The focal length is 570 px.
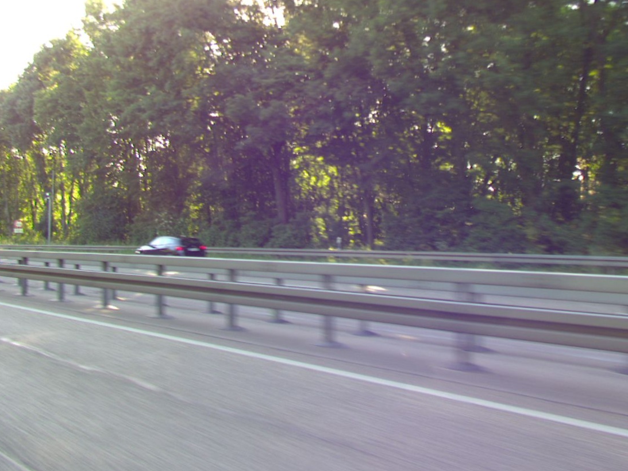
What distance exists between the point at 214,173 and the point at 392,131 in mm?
14184

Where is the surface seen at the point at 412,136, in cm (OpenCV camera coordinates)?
(514, -500, 2965)

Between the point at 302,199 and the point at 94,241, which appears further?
the point at 94,241

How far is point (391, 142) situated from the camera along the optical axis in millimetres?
27283

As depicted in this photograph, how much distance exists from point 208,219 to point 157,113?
17514mm

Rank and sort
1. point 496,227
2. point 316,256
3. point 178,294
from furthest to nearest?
point 316,256 → point 496,227 → point 178,294

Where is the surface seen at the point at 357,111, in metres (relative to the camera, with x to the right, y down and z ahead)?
(1.97, -5.50, 25.89)

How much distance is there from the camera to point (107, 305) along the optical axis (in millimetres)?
13837

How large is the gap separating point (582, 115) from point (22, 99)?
48.7 m

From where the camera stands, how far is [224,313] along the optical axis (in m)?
12.9

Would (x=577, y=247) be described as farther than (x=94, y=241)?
No

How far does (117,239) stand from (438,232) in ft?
98.9

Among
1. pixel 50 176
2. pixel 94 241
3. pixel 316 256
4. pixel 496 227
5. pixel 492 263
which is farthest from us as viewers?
pixel 50 176

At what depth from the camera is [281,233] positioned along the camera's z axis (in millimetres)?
34056

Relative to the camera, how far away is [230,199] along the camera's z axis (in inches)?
1477

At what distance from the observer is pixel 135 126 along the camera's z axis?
34.5 metres

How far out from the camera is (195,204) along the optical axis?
42.5 metres

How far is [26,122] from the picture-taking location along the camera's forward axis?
5107cm

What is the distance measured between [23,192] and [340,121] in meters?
55.4

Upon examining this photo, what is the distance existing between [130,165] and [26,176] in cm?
2498

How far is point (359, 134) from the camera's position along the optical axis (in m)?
31.5

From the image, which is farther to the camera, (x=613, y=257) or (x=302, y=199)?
(x=302, y=199)

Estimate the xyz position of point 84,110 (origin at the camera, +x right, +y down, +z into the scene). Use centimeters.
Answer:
(-1705, -905, 4277)
